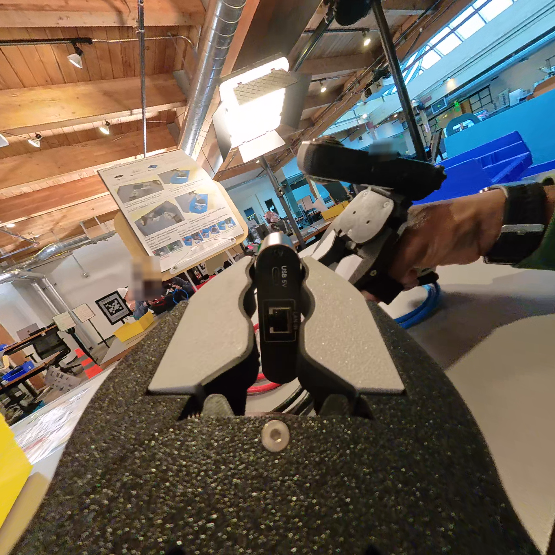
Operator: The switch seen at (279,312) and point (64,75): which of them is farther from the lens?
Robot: point (64,75)
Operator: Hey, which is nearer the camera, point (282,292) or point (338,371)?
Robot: point (338,371)
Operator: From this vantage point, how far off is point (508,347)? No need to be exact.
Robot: roughly 7 inches
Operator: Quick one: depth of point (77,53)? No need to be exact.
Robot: roughly 90 inches
